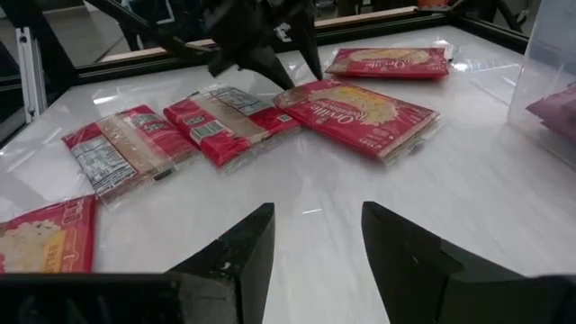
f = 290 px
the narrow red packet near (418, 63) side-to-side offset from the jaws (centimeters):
16.2 to the right
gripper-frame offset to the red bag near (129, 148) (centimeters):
17.7 to the left, then 3.5 down, then 19.0 forward
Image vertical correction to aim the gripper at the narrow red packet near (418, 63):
up
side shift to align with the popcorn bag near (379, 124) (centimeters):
7.8 to the right
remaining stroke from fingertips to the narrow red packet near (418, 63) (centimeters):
31.2
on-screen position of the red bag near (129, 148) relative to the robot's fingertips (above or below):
above
